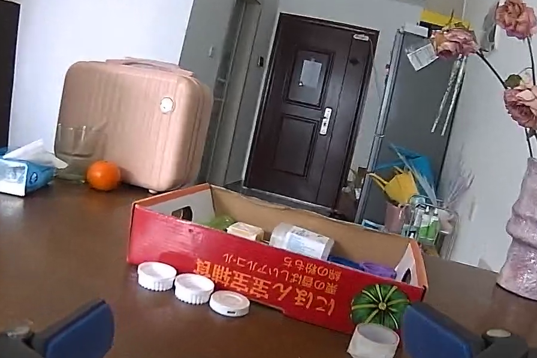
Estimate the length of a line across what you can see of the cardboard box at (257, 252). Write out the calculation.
Physical size ≈ 31.6 cm
Opposite edges: (131, 218), (423, 298)
Apparent size = √((423 - 131)² + (298 - 218)²) = 303 px
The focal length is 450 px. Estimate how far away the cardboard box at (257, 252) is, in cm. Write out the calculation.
Distance from the camera = focal length · physical size / apparent size = 450 · 31.6 / 303 = 46.9 cm
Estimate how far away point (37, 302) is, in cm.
35.4
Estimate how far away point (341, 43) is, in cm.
477.6
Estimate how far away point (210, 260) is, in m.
0.460
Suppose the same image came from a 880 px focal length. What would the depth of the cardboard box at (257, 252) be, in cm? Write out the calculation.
Distance from the camera = focal length · physical size / apparent size = 880 · 31.6 / 303 = 91.8 cm
